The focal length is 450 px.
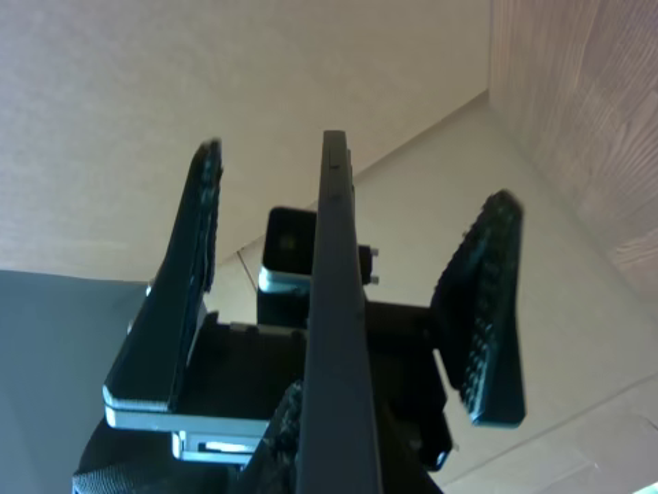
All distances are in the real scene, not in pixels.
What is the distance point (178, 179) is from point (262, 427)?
554 millimetres

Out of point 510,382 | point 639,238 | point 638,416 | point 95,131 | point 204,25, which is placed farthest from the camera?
point 638,416

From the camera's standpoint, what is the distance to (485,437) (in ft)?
2.757

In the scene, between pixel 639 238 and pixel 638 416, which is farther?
pixel 638 416

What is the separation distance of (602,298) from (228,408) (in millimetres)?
869

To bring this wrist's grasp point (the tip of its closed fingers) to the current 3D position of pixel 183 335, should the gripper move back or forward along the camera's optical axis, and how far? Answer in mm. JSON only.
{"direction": "forward", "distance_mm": 39}

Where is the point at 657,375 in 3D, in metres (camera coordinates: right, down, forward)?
(0.593, 0.231, 0.769)

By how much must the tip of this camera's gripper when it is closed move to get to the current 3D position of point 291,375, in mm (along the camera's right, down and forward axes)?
(-17, 10, 59)

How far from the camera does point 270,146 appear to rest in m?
0.679

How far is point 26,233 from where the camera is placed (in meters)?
0.590

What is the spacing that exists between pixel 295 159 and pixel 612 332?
661mm

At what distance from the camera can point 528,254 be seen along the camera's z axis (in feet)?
2.839

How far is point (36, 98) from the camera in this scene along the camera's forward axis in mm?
420

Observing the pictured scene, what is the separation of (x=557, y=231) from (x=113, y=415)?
34.97 inches

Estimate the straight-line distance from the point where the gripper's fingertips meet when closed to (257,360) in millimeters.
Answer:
67

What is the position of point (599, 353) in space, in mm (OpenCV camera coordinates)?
(506, 198, 803)

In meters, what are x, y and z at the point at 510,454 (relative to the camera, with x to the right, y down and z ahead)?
(0.345, 0.393, 0.824)

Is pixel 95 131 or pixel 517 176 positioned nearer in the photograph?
pixel 95 131

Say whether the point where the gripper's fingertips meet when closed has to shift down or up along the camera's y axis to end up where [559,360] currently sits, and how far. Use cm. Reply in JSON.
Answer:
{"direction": "down", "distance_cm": 18.0}

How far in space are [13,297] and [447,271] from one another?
950 mm

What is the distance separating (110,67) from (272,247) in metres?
0.319

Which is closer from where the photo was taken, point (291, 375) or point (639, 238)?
point (291, 375)

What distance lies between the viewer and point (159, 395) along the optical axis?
5.30 inches

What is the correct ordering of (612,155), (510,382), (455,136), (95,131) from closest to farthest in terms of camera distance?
1. (510,382)
2. (95,131)
3. (612,155)
4. (455,136)

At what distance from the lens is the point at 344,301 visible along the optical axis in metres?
0.086

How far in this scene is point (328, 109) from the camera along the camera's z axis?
2.166 feet

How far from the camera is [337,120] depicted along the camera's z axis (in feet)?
2.297
